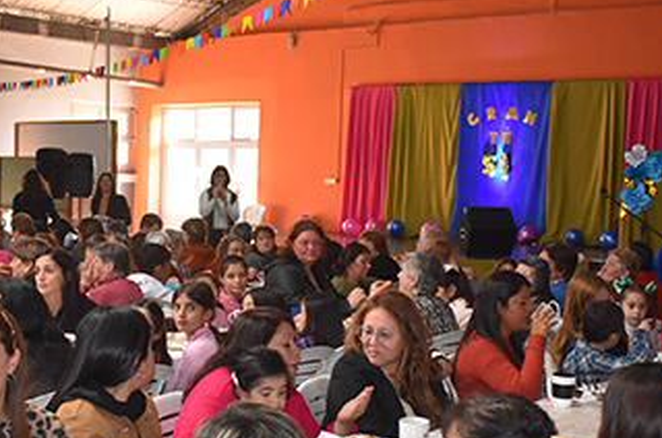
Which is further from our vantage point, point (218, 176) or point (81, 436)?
point (218, 176)

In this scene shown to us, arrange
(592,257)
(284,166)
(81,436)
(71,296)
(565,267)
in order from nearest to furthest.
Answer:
1. (81,436)
2. (71,296)
3. (565,267)
4. (592,257)
5. (284,166)

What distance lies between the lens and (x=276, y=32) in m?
16.2

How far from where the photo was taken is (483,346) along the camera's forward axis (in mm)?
4653

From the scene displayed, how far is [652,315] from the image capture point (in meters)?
7.68

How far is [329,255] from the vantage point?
28.4ft

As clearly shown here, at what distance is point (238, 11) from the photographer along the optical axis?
55.7ft

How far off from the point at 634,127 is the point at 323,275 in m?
6.30

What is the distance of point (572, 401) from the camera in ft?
15.0

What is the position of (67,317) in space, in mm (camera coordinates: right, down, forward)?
(-1351, 501, 5428)

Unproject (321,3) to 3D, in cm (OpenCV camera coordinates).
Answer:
(-15, -309, 1578)

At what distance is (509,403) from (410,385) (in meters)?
2.00

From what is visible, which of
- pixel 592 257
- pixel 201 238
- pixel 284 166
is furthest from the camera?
pixel 284 166

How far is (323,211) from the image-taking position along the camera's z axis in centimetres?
1567

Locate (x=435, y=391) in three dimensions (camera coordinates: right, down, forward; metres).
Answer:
(0.43, 0.70, 4.39)

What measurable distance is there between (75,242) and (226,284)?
394 centimetres

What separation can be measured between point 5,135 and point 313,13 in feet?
16.7

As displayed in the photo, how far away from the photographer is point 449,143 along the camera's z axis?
562 inches

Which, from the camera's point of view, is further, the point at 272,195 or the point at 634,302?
the point at 272,195

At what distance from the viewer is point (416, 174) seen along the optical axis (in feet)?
48.1

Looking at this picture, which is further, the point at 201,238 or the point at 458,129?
the point at 458,129

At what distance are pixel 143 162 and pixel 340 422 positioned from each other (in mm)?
14531

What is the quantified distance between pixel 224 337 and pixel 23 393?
1.74m
